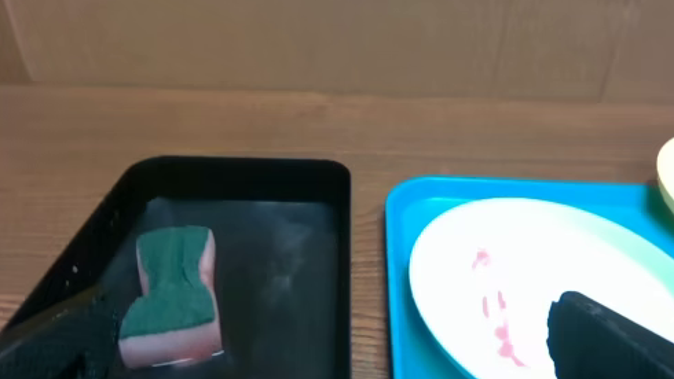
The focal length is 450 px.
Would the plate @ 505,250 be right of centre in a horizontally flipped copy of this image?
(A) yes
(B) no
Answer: (B)
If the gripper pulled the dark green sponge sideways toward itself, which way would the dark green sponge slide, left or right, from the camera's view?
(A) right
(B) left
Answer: (A)
